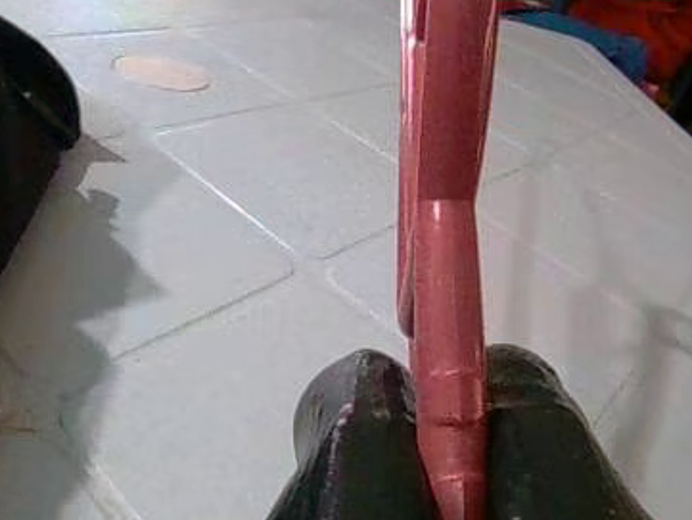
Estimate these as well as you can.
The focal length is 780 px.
proximity winner the pink bar located at 447,164 vs point 572,213: The pink bar located at 447,164.
camera-to-point 165,505 distance: 16.1cm.
point 349,515 distance to camera: 6.1cm.
point 505,484–the pink bar located at 447,164 distance: 3.4cm.
depth at point 144,271: 23.6cm.
